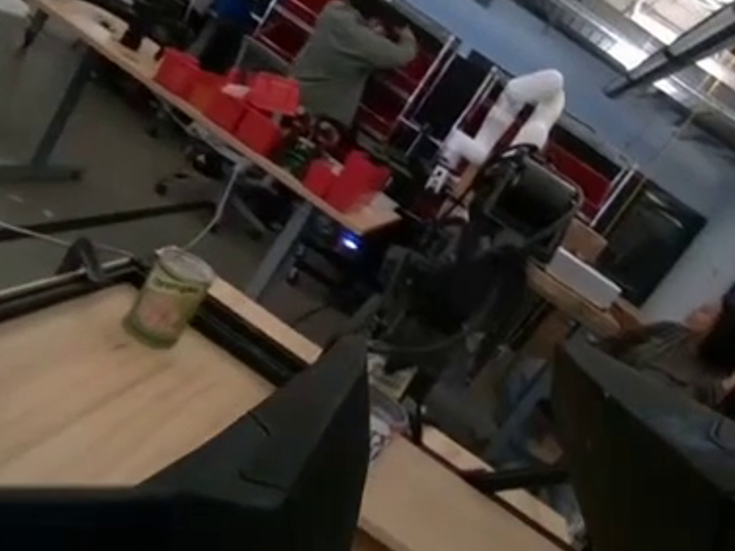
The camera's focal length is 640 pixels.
1. Identify whichever of the surface at x=133, y=170 and the surface at x=552, y=2 lies farther from the camera.
The surface at x=552, y=2.
2. The surface at x=18, y=196 — depth?
About 9.3 ft.
3. Tell me which of the surface at x=722, y=141 and the surface at x=92, y=30 is more distant from the lens.
The surface at x=722, y=141.
4. Depth of the surface at x=415, y=278 from the viewer?
About 2.1 ft.
5. Distance between the surface at x=341, y=202 and the surface at x=18, y=196 please
About 4.9 ft.
6. what depth is the surface at x=341, y=202 at
About 7.8 ft.
7. distance the surface at x=722, y=141 and the surface at x=415, y=278
About 15.7 ft.
